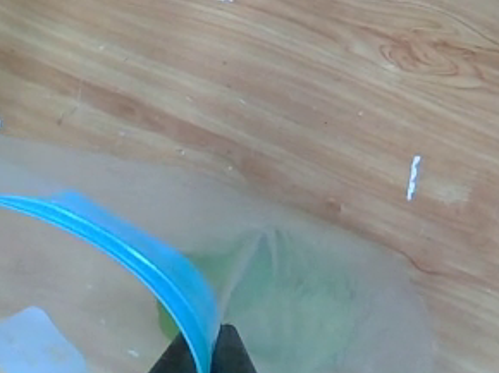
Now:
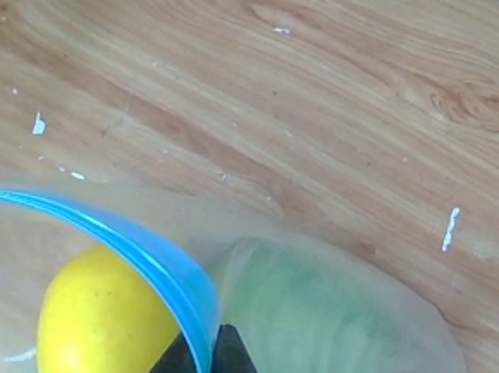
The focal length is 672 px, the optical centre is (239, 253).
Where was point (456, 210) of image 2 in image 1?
[417, 158]
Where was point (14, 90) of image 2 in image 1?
out of view
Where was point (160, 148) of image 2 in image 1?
[117, 131]
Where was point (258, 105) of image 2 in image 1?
[210, 77]
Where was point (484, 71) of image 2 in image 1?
[430, 16]
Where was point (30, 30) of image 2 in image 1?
out of view
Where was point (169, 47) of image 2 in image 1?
[114, 29]
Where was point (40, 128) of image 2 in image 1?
out of view
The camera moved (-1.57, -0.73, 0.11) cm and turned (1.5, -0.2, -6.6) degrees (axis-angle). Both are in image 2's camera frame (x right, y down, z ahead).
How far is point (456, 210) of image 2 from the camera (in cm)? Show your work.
Match in image 1: (417, 158)
Lens distortion: small
With the camera's turn undone = (417, 158) rotated by (-1.5, 0.2, 6.6) degrees = (428, 197)
Disparity in x = 428 - 456 = -28 px
Pixels from centre = 428 - 239 = 189 px
Depth = (focal length × move right - pixels from centre × move ahead) / disparity = (672 × (-1.57) - 189 × 0.11) / (-28) = (-1055.04 - 20.79) / (-28) = -1075.83 / (-28) = 38.4 cm
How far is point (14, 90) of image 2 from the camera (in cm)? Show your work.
Match in image 1: out of view, so can't triangulate
Estimated depth ≈ 41.4 cm
